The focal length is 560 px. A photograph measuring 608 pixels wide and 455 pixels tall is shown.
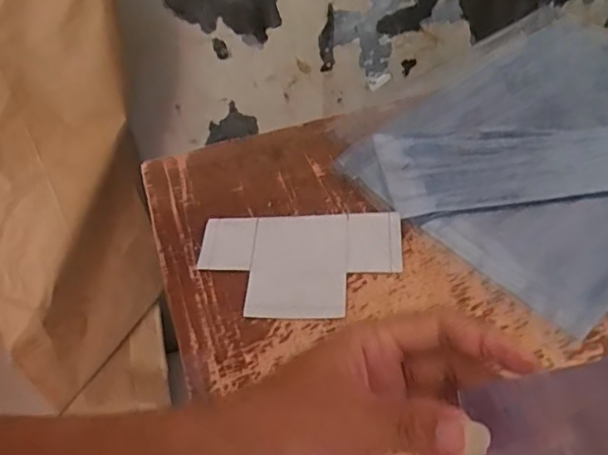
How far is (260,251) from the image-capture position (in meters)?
0.477

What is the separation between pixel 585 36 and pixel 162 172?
0.533 meters

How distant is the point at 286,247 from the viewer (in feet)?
1.568

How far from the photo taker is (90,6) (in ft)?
2.192

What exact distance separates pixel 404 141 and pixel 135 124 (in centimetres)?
56.3

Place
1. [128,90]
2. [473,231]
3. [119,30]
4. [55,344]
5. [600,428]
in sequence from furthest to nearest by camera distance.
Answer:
[55,344] > [128,90] > [119,30] > [473,231] > [600,428]

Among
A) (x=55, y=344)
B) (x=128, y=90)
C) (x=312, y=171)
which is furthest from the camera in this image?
(x=55, y=344)

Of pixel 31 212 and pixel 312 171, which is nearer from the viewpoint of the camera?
pixel 312 171

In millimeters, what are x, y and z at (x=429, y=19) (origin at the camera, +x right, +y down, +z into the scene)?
(217, -358, 966)

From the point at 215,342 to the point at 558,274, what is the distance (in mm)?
269

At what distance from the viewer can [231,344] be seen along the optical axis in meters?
0.417

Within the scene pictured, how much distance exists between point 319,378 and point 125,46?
693 mm

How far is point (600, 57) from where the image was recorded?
65.6cm

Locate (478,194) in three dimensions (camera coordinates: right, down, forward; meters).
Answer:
(0.154, -0.029, 0.494)

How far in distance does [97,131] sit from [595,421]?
787mm

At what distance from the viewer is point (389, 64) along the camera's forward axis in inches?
39.40

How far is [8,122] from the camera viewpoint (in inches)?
30.78

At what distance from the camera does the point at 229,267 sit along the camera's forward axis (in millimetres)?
466

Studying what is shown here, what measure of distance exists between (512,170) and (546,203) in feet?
0.152

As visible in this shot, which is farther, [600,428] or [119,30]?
[119,30]

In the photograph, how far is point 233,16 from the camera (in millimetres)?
864

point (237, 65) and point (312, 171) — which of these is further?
point (237, 65)

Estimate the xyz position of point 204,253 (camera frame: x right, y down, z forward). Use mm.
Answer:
(-84, 22, 477)
